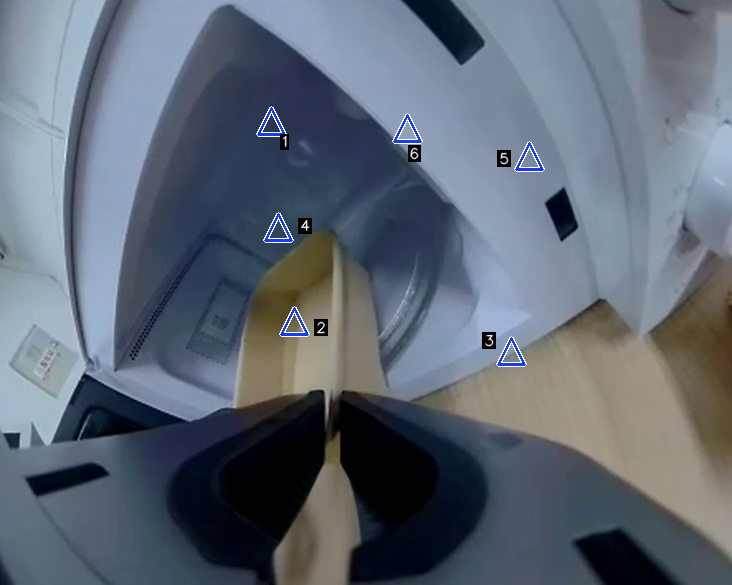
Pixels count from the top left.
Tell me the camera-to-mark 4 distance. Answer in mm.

It's about 381mm away.

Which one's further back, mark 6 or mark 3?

It would be mark 3.

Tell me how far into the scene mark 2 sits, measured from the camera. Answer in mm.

Its depth is about 220mm.

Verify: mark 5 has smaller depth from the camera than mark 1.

Yes.

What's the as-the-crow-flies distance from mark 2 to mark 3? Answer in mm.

I get 174mm.

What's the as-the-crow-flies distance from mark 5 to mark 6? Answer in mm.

Approximately 44mm.

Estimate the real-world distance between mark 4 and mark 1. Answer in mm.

Somewhere around 166mm.

